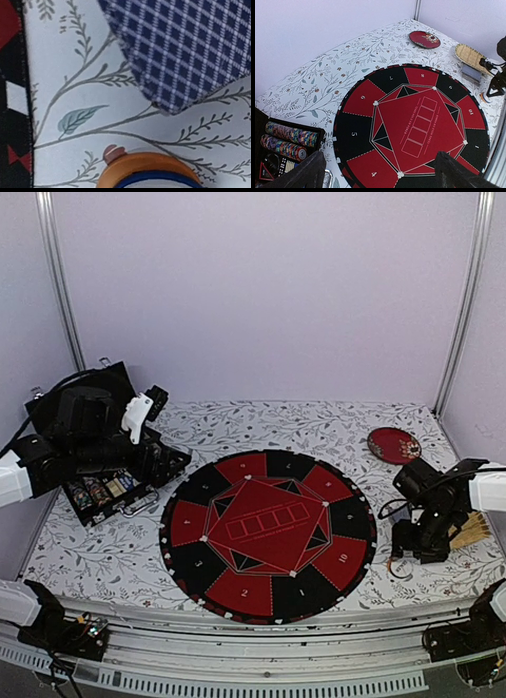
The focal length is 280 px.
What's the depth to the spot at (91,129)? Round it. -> 11 cm.
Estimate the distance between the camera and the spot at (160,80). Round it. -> 7 cm.
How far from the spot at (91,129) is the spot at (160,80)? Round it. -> 5 cm.
